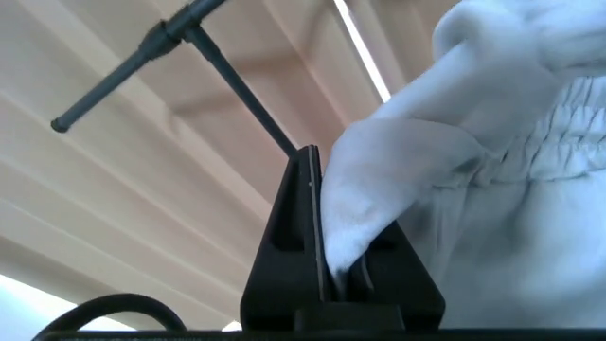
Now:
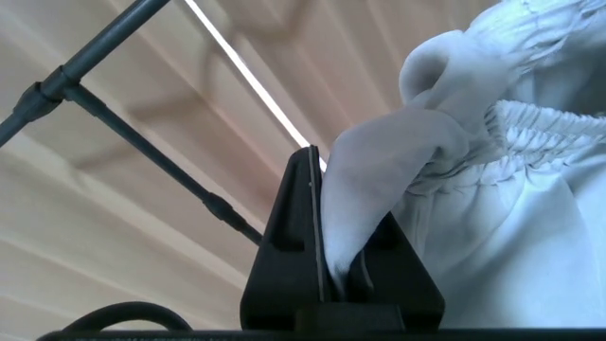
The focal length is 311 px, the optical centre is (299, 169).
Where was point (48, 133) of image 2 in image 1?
[155, 76]
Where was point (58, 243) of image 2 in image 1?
[148, 183]
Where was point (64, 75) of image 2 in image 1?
[189, 14]
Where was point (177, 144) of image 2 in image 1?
[270, 102]
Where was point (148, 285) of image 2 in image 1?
[218, 235]
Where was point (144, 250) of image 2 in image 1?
[220, 202]
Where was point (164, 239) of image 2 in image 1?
[240, 194]
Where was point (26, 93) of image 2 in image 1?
[151, 31]
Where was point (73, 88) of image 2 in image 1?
[193, 29]
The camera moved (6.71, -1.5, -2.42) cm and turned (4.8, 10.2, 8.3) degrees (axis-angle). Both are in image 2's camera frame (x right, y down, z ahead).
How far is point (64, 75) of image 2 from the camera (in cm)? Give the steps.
Same point in image 1: (189, 14)
Lens distortion: small
Without the rotation = (189, 14) rotated by (-4.8, -10.2, -8.3) degrees = (106, 55)
Shift in x = 106 - 64 = 42 px
Pixels from centre = 106 - 299 = -193 px
Depth = (focal length × move right - pixels from centre × move ahead) / shift = (311 × 6.71 - (-193) × (-2.42)) / 42 = (2086.81 - 467.06) / 42 = 1619.75 / 42 = 38.6 cm
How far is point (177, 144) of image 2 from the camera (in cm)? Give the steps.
Same point in image 1: (270, 102)
Lens distortion: small
Without the rotation = (270, 102) rotated by (-4.8, -10.2, -8.3) degrees = (206, 136)
Shift in x = 206 - 177 = 29 px
Pixels from centre = 206 - 299 = -93 px
Depth = (focal length × move right - pixels from centre × move ahead) / shift = (311 × 6.71 - (-93) × (-2.42)) / 29 = (2086.81 - 225.06) / 29 = 1861.75 / 29 = 64.2 cm
